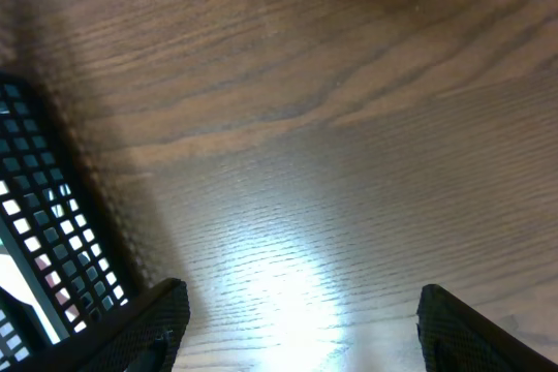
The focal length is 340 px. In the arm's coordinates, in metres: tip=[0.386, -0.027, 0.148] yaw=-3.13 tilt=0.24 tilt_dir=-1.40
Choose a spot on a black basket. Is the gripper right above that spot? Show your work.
Black basket: pixel (33, 197)
Spot straight below the gripper: (310, 189)
Gap right in the picture ≈ -0.176 m
Gap up in the picture ≈ 0.002 m
Picture right, in the arm's axes = (cos(yaw), sin(yaw)) = (cos(-3.13), sin(-3.13)) = (-1.000, -0.012)
Picture up, in the arm's axes = (-sin(yaw), cos(yaw)) = (0.012, -1.000)
Move = gap right × picture right + gap up × picture up = -0.176 × (-1.000, -0.012) + 0.002 × (0.012, -1.000) = (0.176, 0.000) m
Goal = tip + move = (0.386, -0.027) + (0.176, 0.000) = (0.562, -0.027) m
Distance to move = √(0.176² + 0.000²) = 0.176 m
Lined up (within 0.02 m)? 0.176 ≥ 0.02, so no
